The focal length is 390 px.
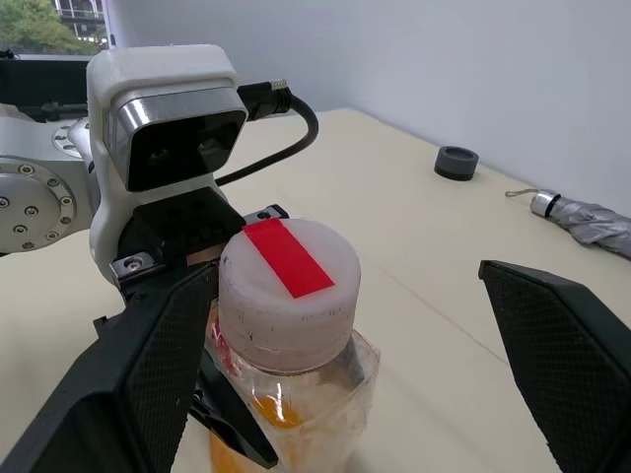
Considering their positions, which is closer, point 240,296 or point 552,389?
point 552,389

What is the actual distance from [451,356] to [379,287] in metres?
0.095

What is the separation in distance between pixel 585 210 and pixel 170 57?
55.6 centimetres

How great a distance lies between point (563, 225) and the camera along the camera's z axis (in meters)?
0.523

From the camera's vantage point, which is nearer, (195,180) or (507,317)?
(507,317)

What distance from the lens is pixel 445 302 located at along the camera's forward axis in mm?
376

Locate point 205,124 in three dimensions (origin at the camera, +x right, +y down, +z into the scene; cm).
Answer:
(-3.5, -3.7, 12.9)

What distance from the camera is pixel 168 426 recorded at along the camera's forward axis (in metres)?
0.069

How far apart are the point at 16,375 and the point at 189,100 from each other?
256 millimetres

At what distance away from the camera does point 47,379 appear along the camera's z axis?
26.3 centimetres

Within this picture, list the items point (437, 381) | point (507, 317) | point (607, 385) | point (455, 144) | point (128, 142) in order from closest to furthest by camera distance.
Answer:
point (607, 385)
point (507, 317)
point (128, 142)
point (437, 381)
point (455, 144)

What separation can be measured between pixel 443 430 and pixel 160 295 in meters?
0.252

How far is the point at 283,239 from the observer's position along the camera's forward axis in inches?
4.68

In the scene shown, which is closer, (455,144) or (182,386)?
(182,386)

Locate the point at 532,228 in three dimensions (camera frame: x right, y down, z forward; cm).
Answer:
(30.2, -1.0, 52.2)

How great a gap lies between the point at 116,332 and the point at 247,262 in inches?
1.88

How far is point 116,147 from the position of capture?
0.127m

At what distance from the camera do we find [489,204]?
0.571 m

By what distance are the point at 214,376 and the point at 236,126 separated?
87 millimetres

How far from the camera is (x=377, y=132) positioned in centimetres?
80.0

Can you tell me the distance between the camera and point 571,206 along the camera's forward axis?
0.518 metres

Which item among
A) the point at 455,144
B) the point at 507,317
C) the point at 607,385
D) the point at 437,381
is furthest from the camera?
the point at 455,144

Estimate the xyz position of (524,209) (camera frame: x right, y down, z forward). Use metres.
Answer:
(0.316, -0.039, 0.570)
